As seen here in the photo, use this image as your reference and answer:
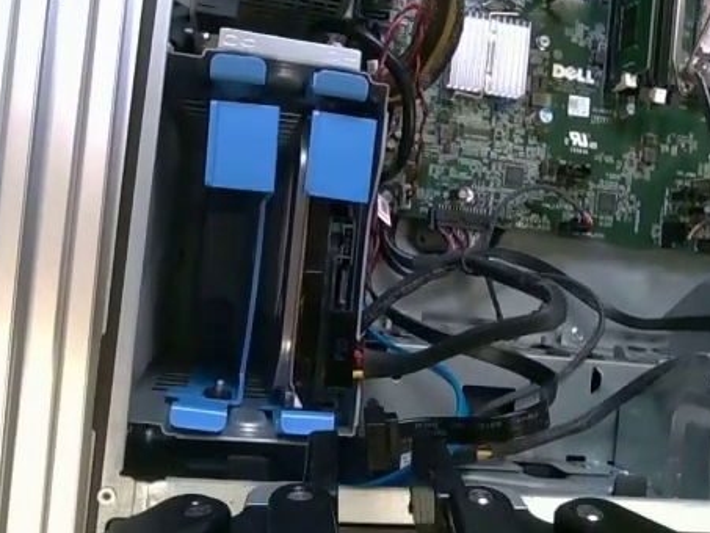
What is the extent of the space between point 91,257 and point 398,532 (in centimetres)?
22.1

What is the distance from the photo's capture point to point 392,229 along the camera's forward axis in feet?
1.104

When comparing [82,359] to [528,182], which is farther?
[528,182]

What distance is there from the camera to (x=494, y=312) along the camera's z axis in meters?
0.354

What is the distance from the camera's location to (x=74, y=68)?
1.048 ft

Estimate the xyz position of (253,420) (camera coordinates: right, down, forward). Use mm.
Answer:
(-32, 48, 191)

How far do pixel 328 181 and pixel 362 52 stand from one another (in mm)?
100

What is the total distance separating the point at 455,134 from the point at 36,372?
0.831 feet

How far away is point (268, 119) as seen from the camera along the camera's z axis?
0.186 meters

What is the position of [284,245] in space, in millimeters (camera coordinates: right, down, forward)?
(-23, -7, 203)

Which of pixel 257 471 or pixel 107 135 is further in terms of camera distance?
pixel 107 135

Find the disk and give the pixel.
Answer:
(333, 276)

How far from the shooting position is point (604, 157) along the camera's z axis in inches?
14.21

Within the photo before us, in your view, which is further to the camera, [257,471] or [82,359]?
[82,359]

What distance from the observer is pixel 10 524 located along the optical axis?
0.305 m

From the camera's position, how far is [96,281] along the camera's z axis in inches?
12.55

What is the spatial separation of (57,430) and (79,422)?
11 millimetres

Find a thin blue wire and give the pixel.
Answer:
(461,403)

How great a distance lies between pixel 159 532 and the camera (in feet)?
0.322
